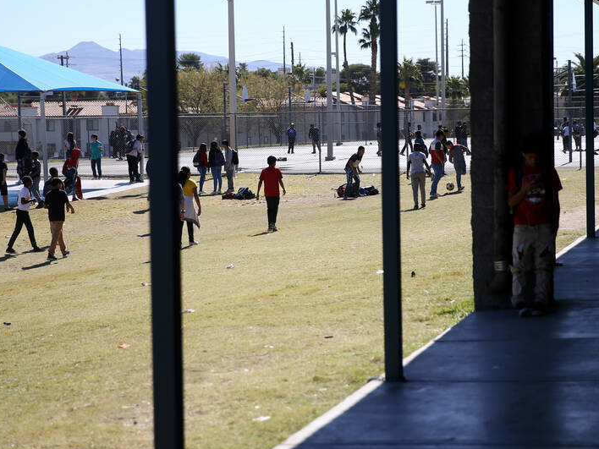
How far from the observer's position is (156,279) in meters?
4.12

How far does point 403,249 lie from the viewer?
1804 cm

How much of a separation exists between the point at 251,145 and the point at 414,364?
60.3m

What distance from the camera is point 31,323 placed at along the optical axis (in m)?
13.1

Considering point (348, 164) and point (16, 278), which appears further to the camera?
point (348, 164)

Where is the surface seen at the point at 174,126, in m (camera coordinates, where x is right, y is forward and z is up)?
(-0.50, 4.10, 0.40)

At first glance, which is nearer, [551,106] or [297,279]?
[551,106]

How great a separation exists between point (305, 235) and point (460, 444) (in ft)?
50.6

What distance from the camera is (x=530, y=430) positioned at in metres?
5.95

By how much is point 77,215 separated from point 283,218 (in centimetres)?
601

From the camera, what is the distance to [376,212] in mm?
24558

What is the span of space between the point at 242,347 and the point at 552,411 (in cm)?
466

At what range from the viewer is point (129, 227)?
81.8 feet

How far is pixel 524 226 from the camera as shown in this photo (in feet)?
31.0

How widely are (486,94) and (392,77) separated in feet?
11.1

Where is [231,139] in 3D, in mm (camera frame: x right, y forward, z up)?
(-2520, 37659, 3135)

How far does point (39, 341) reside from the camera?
38.8ft

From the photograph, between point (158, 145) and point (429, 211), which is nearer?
point (158, 145)

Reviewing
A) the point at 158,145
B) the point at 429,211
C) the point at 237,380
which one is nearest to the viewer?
the point at 158,145

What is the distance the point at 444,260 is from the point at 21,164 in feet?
67.1

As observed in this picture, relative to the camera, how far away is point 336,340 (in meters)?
10.6

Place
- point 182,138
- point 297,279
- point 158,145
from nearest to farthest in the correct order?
point 158,145 → point 297,279 → point 182,138

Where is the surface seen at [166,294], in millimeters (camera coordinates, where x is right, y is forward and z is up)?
(-536, 4115, -282)
